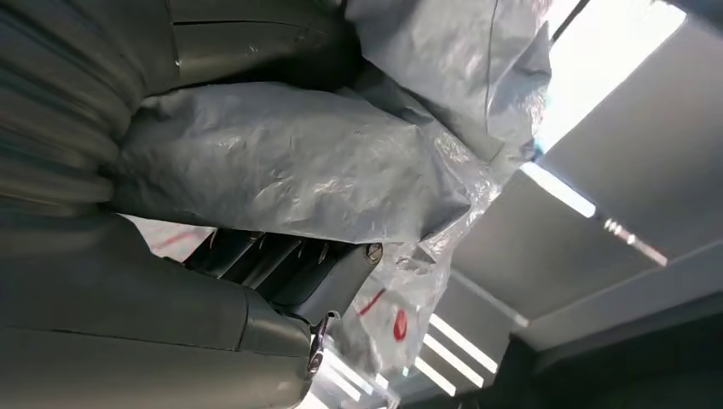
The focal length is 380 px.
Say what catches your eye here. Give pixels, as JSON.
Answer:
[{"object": "package", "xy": [289, 161]}]

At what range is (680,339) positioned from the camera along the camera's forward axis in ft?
4.46

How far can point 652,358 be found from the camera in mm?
1420
